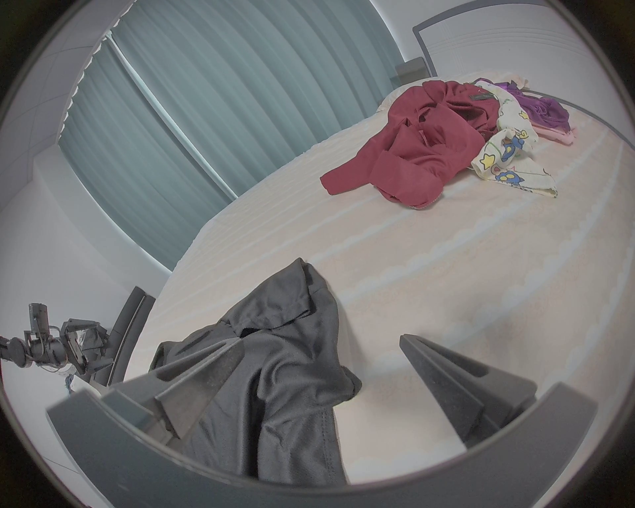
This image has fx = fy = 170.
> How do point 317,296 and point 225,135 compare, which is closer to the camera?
point 317,296
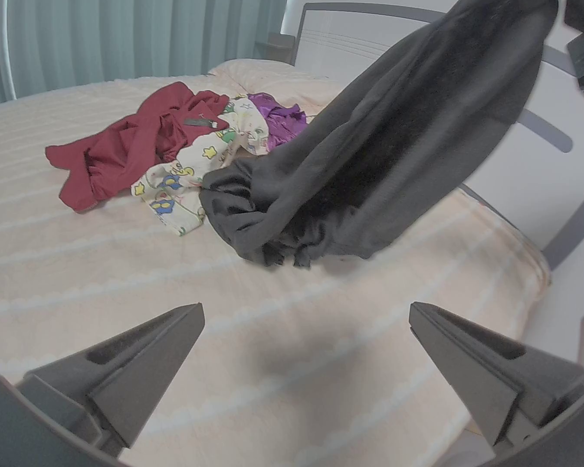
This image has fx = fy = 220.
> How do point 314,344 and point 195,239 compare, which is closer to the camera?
point 314,344
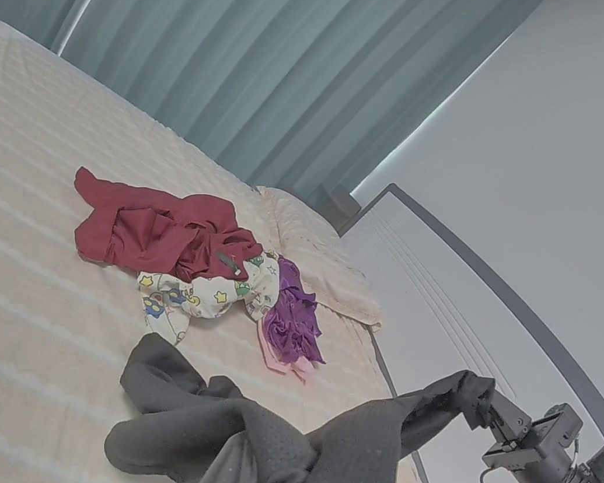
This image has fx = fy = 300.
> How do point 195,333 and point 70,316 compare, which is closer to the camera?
point 70,316
